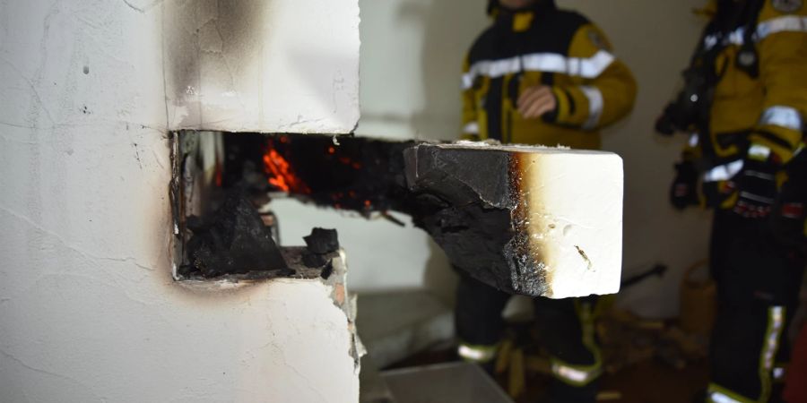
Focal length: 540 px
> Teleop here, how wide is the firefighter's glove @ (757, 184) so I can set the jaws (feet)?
That'd be about 0.5 ft.
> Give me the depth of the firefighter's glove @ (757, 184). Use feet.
Close to 5.9 ft.
